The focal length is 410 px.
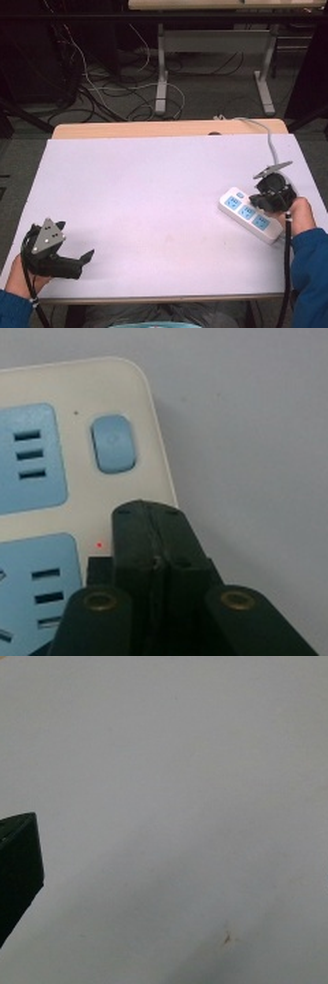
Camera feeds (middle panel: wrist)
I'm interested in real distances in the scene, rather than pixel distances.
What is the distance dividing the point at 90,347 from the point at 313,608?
13.2cm

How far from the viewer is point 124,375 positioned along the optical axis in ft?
0.438

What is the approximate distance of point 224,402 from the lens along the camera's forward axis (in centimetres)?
17.2

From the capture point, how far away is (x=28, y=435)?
0.395ft

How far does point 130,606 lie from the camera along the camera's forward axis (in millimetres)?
69

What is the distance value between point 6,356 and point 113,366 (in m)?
0.057

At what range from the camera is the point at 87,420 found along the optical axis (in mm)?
126

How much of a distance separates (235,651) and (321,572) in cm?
10.4

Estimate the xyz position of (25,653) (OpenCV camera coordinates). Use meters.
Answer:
(-0.036, 0.042, 0.099)

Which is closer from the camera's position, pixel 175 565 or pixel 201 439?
pixel 175 565

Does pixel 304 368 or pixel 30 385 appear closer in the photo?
pixel 30 385

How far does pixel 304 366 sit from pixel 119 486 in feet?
0.360

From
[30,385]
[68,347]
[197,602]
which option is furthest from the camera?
[68,347]

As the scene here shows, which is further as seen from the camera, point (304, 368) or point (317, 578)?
point (304, 368)

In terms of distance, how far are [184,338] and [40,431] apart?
3.46 inches

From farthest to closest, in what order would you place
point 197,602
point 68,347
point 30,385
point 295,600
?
1. point 68,347
2. point 295,600
3. point 30,385
4. point 197,602

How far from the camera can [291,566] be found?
0.153 metres

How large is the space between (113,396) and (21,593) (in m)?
0.067

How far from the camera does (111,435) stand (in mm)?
124

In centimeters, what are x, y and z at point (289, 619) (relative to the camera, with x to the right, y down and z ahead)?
(4.3, 4.4, 14.6)

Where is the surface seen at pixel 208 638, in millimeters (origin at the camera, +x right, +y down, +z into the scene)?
(8, 25, 70)

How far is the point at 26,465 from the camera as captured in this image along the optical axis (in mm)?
117

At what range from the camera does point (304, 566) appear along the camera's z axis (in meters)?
0.153
